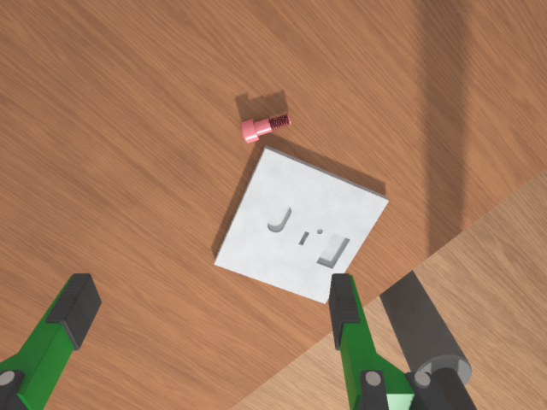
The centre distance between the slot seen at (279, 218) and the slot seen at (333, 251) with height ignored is 8.8 cm.
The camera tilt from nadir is 24 deg.
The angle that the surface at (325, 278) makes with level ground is 0 deg.
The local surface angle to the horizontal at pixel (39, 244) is 0 deg.
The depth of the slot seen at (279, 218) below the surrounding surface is 0.6 cm.
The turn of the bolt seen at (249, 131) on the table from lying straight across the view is 18 deg.
